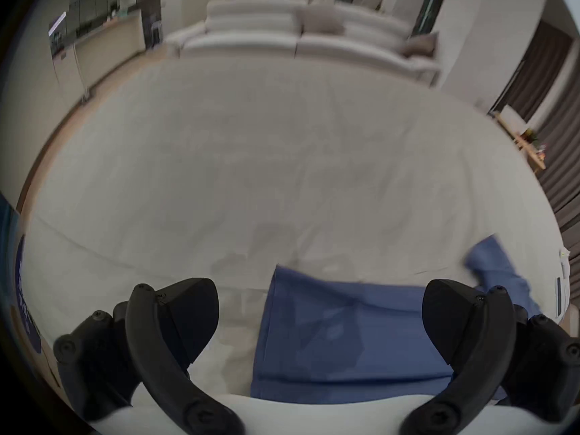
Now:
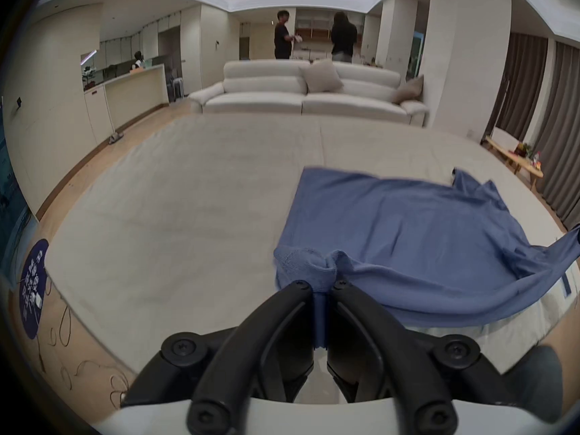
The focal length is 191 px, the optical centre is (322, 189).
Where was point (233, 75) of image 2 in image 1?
[218, 13]
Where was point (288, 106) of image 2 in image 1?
[279, 49]
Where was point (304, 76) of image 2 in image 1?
[300, 17]
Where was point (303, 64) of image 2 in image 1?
[299, 4]
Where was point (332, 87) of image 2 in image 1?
[332, 29]
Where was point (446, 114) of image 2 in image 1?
[459, 79]
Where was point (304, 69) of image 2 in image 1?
[301, 10]
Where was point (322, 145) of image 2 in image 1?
[335, 100]
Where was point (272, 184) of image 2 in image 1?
[263, 173]
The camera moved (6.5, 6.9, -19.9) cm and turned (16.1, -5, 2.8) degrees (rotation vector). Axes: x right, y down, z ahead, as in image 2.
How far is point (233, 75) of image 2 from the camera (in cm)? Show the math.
In image 1: (218, 13)
Lens distortion: too large to triangulate
Depth: about 207.9 cm
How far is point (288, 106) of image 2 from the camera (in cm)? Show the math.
In image 1: (279, 49)
Lens distortion: too large to triangulate
Depth: about 181.6 cm
